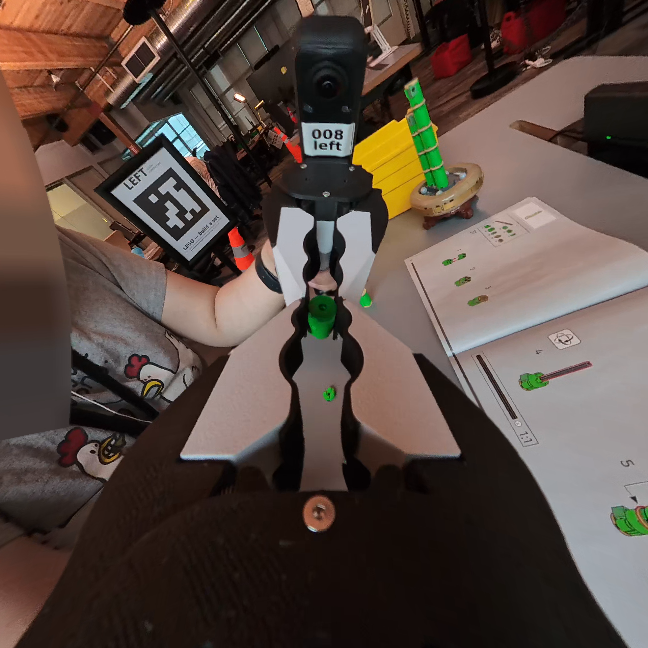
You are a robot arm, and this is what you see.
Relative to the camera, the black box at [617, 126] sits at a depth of 325 mm.
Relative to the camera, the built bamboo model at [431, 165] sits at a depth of 376 mm.
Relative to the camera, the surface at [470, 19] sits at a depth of 3374 mm.
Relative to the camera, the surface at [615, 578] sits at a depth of 146 mm.
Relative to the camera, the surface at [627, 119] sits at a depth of 311 mm.
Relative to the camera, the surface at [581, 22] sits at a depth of 2317 mm.
